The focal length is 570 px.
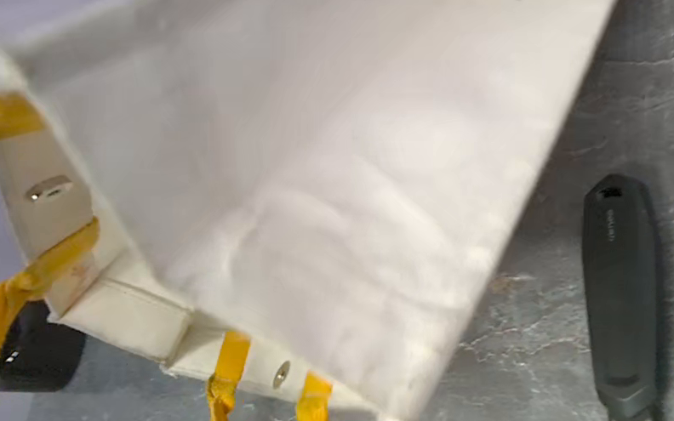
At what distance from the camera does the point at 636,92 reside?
9.13 inches

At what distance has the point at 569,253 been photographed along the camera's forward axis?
23.9cm

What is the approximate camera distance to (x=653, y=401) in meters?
0.184

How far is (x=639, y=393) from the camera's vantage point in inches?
7.32

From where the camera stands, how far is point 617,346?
0.643 feet

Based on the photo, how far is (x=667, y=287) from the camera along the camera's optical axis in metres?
0.200

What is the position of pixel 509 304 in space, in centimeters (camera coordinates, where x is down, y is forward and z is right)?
(4.1, 25.8, 8.0)

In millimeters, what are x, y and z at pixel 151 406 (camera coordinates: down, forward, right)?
(143, 497, -134)

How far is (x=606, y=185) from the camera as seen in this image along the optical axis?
21.7 centimetres

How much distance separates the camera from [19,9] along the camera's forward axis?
2.453ft

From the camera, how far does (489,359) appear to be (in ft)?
0.849
